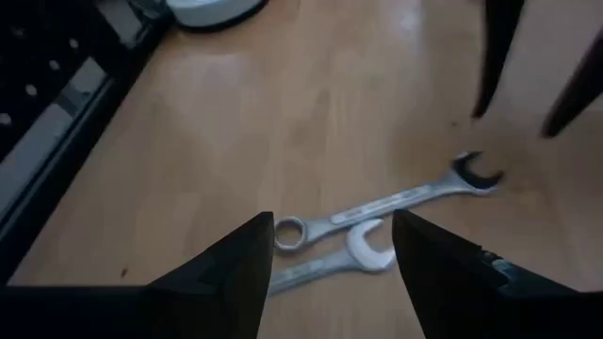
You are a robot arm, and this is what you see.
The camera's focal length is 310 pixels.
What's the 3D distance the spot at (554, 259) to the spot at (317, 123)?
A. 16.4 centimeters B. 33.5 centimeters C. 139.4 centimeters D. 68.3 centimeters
A

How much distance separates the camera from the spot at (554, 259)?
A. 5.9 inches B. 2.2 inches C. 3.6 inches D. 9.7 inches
A

